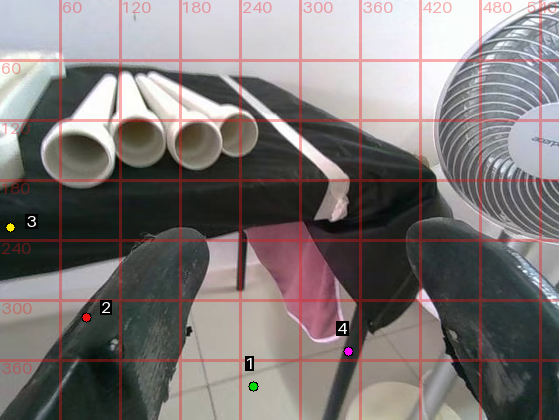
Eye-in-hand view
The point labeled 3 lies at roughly 26.6 cm from the camera.
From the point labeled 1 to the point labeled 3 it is 81.1 cm.
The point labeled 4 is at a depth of 58.8 cm.
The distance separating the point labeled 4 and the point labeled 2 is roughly 59.5 cm.
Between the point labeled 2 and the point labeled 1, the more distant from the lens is the point labeled 1.
